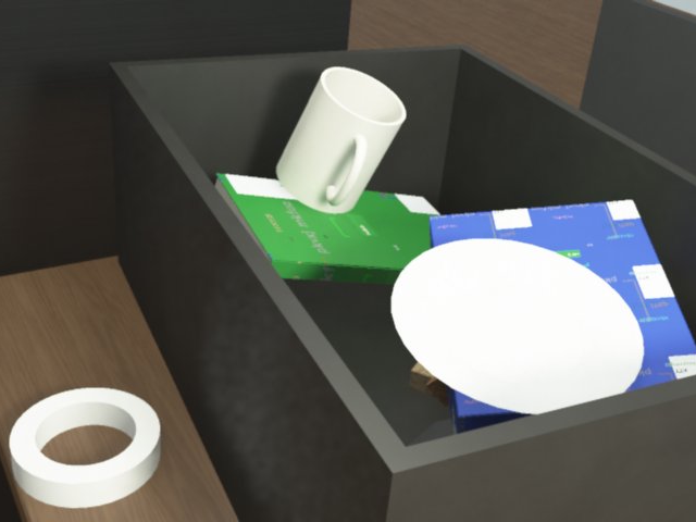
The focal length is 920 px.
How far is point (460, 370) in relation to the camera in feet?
1.916

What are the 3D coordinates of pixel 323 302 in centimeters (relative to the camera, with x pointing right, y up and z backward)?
(-2.5, -4.3, -94.5)

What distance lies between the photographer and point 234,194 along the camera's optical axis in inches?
33.85

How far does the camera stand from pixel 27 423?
2.349 feet

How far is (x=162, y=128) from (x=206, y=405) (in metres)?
0.226

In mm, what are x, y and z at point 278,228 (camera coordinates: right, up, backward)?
(-62, 29, -822)

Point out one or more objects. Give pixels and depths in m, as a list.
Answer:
- plate (517, 325): 0.634 m
- book (331, 237): 0.840 m
- mug (339, 140): 0.836 m

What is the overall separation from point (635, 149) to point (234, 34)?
0.640 metres

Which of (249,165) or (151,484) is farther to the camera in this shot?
(249,165)

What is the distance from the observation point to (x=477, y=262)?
2.201 ft

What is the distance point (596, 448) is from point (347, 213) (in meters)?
0.469

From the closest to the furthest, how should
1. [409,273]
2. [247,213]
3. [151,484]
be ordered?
[409,273]
[151,484]
[247,213]

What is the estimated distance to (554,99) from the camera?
0.897 metres

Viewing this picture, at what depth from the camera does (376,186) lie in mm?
1068

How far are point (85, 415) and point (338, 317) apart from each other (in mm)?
278

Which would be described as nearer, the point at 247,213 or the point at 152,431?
the point at 152,431

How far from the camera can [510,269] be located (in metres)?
0.672

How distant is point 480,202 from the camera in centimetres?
103.3
